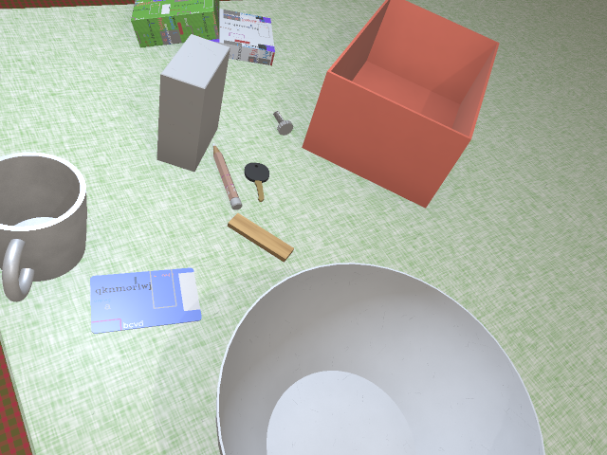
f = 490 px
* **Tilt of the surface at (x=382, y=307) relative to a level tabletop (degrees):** 66
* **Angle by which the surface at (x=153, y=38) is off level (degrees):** 90
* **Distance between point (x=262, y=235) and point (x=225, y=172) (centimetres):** 8.7
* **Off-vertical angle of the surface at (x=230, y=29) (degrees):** 90
